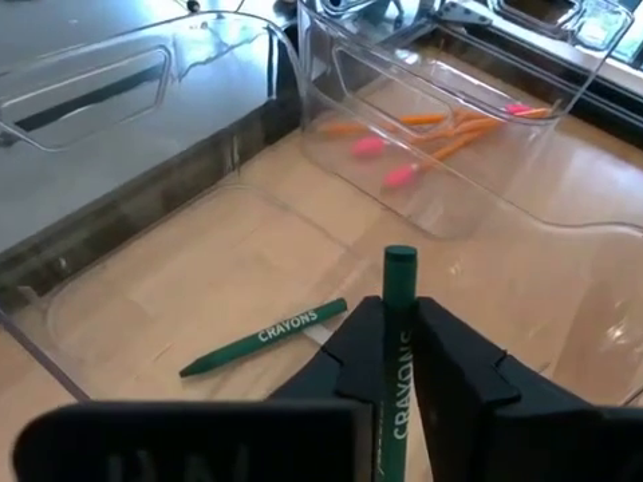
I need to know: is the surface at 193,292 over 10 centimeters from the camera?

yep

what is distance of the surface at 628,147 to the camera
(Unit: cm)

39.7 centimeters

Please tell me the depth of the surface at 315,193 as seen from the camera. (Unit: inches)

11.9 inches

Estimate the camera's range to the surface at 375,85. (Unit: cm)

38.9 centimeters

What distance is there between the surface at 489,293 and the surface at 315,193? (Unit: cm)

13.4 centimeters

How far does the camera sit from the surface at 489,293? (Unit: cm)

26.5 centimeters

